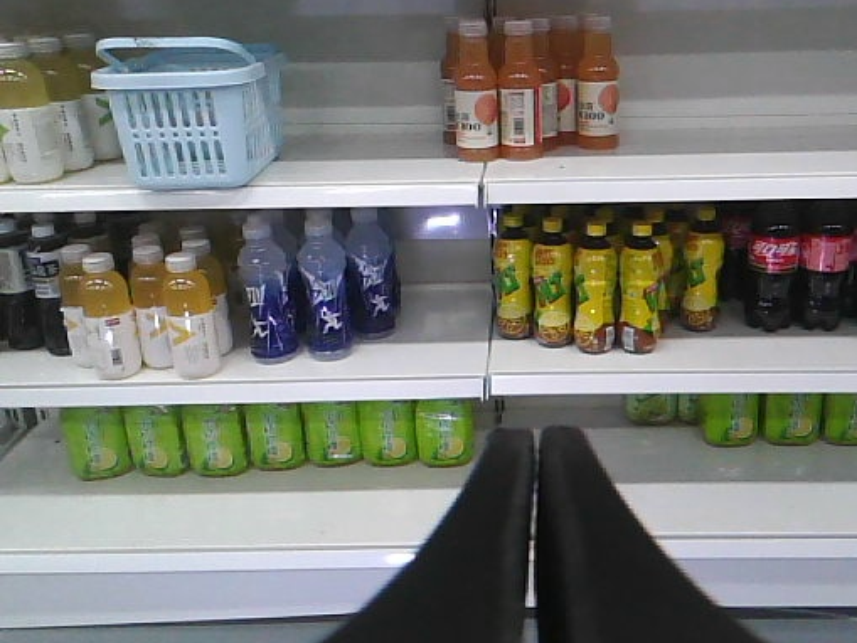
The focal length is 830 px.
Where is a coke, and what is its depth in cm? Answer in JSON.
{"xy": [777, 229], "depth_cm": 130.1}
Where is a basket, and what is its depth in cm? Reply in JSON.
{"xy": [196, 103], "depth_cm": 105.0}
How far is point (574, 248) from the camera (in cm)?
128.1
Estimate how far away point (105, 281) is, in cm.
119.8
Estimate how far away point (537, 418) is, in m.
1.582
